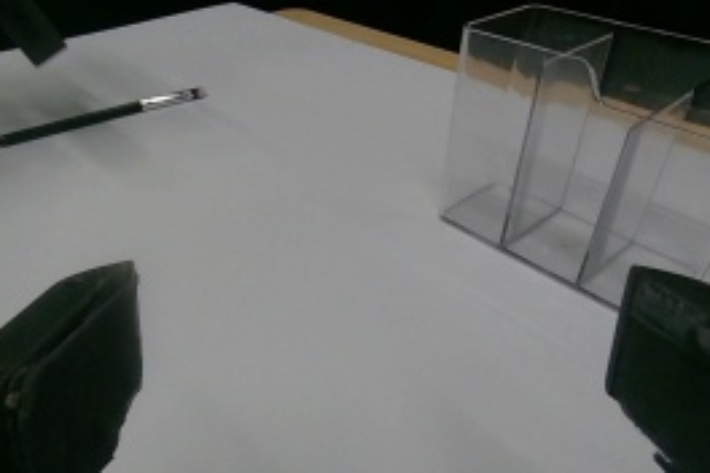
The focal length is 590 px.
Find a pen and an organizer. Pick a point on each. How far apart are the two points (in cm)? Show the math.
Pen: at (168, 100), depth: about 44.6 cm
Organizer: at (627, 124), depth: about 22.1 cm
Offset across the image: about 24.3 cm
Depth offset = 44.6 - 22.1 = 22.5 cm
Distance = sqrt(offset across the image^2 + depth offset^2) = sqrt(24.3^2 + 22.5^2) = 33.1 cm
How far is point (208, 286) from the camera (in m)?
0.275
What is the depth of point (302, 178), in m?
0.355
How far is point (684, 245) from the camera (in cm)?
22.9
